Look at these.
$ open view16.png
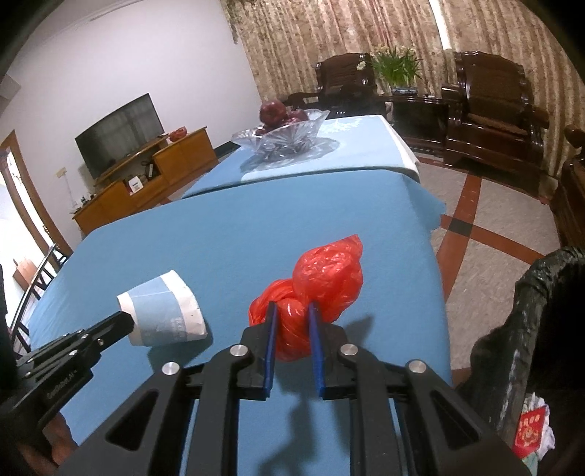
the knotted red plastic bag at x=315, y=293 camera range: 0.1 m
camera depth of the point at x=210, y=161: 2.8 m
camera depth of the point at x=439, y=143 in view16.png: 1.3 m
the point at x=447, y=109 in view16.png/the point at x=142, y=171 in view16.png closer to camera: The point at x=447, y=109 in view16.png
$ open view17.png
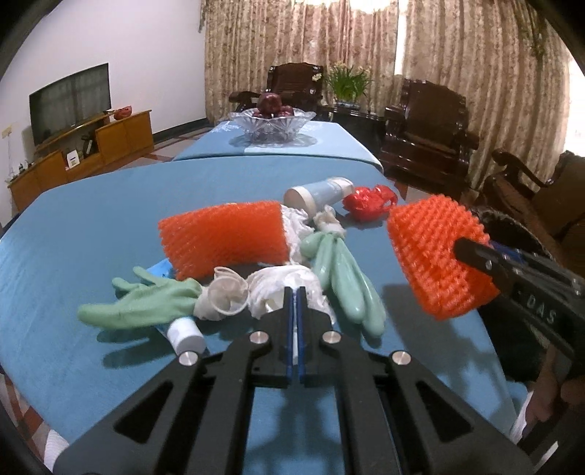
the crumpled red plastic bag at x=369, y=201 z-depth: 0.3 m
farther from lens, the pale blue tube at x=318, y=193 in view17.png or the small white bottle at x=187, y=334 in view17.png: The pale blue tube
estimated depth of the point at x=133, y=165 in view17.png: 2.0 m
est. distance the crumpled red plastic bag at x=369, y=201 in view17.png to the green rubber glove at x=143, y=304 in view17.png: 0.3 m
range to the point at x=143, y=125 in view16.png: 2.0 m
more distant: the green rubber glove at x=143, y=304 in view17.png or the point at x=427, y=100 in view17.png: The point at x=427, y=100 in view17.png
